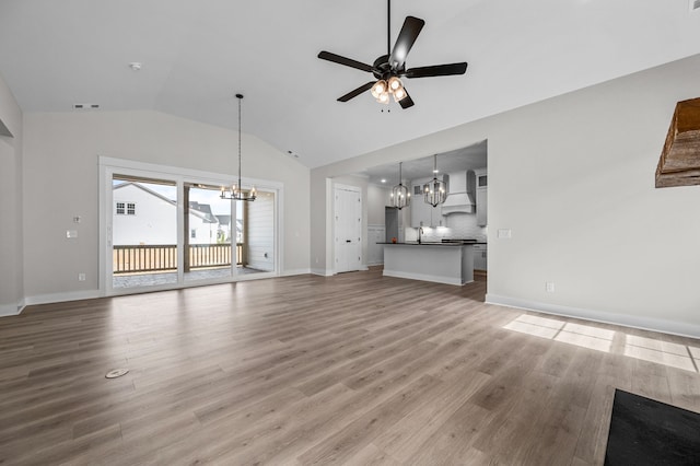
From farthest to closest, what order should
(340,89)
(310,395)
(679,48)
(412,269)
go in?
(412,269), (340,89), (679,48), (310,395)

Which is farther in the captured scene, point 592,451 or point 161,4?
point 161,4

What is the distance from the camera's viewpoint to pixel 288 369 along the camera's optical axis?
2.49 meters

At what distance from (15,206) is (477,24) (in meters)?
6.78

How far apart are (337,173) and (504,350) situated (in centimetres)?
586

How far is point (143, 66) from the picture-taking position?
4180 millimetres

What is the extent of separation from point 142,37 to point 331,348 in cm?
438

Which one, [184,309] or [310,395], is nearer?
[310,395]

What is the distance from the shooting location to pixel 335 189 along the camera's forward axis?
832 cm

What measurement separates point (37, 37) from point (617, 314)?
761 cm

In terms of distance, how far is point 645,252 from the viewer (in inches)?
136

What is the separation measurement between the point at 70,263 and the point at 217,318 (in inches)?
126

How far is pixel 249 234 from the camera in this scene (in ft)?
26.7

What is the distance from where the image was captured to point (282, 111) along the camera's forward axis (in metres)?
5.81

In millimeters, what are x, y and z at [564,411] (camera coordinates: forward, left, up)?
(1907, -1418, -1180)

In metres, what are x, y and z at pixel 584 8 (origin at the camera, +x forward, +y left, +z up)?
(3.05, -2.48, 2.37)

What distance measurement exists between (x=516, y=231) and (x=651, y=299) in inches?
64.7

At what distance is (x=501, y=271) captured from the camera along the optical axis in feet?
15.1

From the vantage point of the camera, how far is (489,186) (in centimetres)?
475

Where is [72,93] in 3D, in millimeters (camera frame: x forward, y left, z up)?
(4391, 4212, 2119)

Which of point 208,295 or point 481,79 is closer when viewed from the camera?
point 481,79

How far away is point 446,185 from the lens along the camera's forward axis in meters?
9.47

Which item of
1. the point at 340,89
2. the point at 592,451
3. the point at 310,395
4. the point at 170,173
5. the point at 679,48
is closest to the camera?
the point at 592,451
